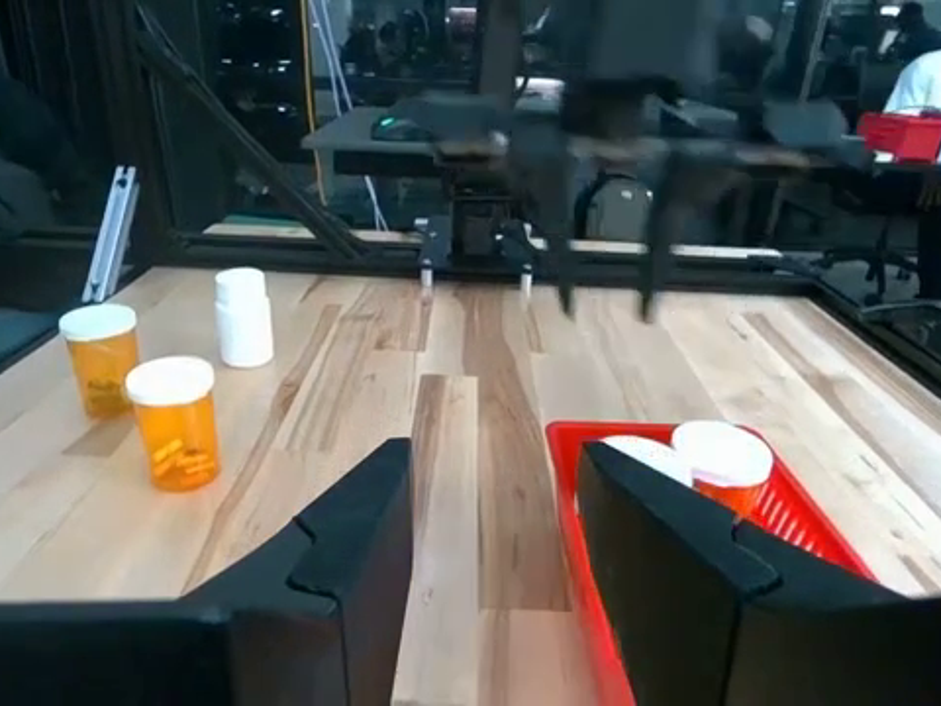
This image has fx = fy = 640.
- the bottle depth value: 480mm
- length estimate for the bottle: 76mm
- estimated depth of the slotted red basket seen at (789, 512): 292mm
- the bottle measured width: 39mm
